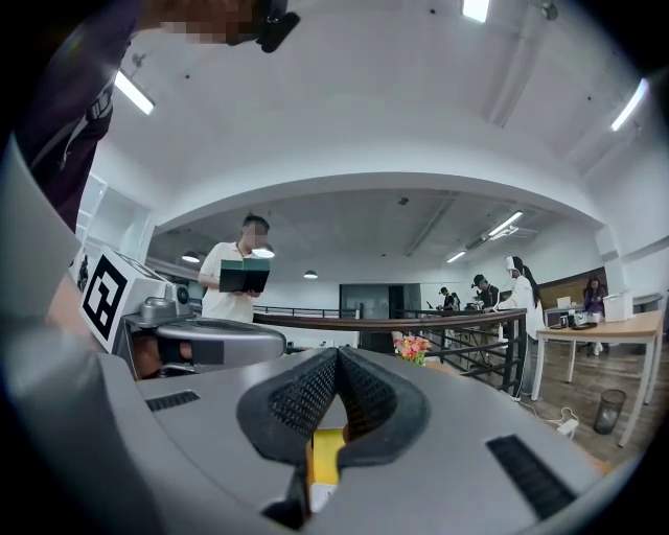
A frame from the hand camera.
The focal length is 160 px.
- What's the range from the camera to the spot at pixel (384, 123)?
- 1.42 m.
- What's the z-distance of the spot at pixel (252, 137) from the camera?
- 1.75 m.
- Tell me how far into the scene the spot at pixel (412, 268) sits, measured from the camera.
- 5.94 m.
